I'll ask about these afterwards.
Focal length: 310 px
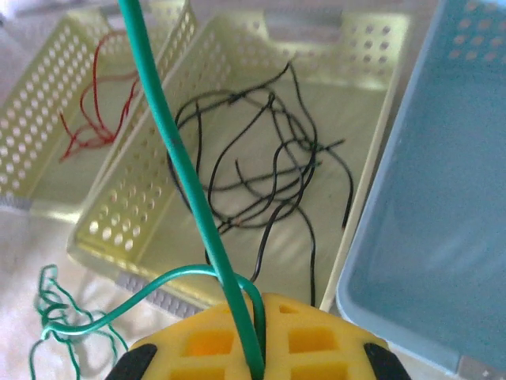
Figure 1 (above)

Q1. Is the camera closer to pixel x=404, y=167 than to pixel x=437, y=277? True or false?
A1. False.

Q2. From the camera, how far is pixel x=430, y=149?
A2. Approximately 28.7 centimeters.

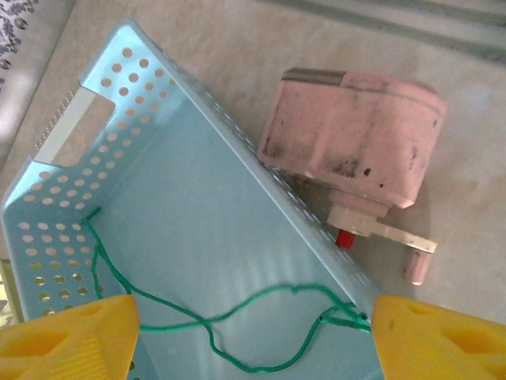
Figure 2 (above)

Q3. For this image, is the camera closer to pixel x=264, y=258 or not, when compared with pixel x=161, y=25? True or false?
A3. True.

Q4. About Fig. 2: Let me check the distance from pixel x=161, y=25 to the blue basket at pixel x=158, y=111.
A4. Approximately 11.4 centimeters.

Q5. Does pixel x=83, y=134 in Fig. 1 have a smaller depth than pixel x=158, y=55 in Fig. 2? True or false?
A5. False.

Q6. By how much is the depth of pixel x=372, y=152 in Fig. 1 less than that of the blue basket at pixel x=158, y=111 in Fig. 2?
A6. 7.4 centimeters.

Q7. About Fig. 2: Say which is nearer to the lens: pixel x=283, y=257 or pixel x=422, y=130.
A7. Pixel x=422, y=130.

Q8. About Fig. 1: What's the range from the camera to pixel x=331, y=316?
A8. Approximately 7.7 centimeters.

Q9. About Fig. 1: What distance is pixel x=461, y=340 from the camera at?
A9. Approximately 21.7 centimeters.

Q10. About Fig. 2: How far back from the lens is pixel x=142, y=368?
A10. Approximately 25.4 centimeters.

